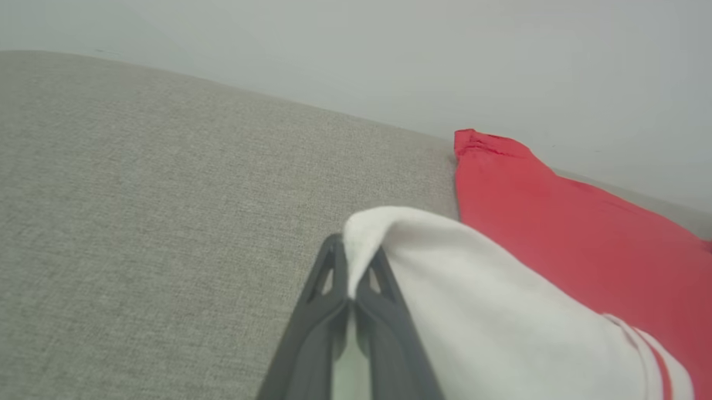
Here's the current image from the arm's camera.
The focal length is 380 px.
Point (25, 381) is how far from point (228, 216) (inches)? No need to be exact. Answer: 4
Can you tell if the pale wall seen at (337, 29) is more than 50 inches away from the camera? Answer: no
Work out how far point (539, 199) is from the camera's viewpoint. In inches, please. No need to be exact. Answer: 13
